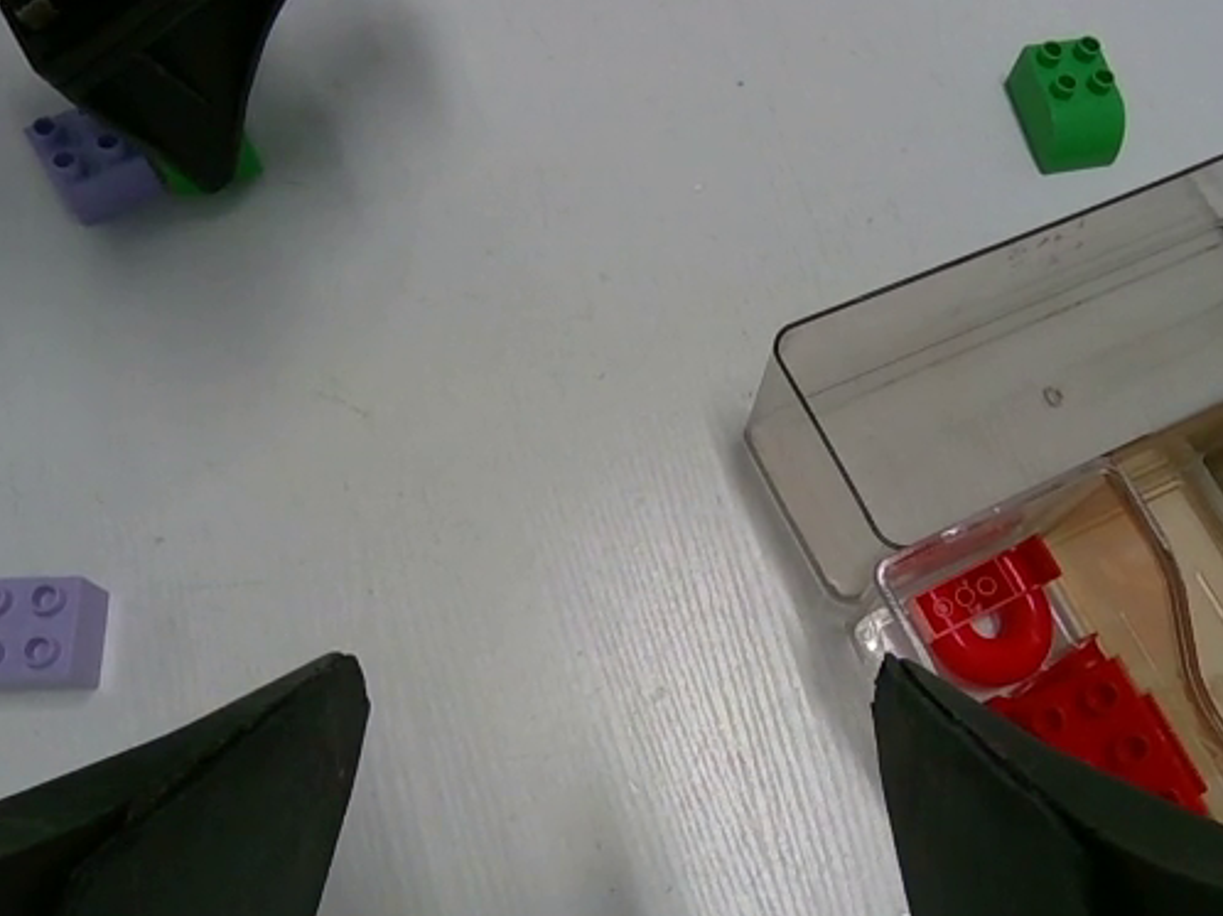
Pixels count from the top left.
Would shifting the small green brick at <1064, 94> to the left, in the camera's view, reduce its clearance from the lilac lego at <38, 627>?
Yes.

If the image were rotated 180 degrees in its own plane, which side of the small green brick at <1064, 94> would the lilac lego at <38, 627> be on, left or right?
Right.

